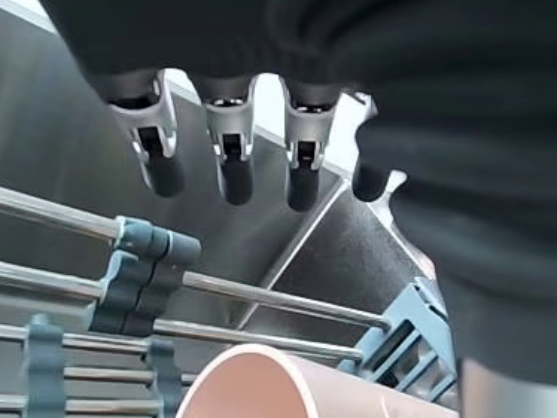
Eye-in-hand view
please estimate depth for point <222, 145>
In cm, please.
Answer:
About 17.0 cm from the camera.
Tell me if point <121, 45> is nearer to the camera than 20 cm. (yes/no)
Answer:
yes
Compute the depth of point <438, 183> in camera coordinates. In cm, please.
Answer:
I'd estimate 5.3 cm.
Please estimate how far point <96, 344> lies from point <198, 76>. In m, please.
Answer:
Estimated: 0.145 m.
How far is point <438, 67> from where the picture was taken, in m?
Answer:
Approximately 0.050 m.
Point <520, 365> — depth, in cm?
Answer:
It's 4.9 cm away.
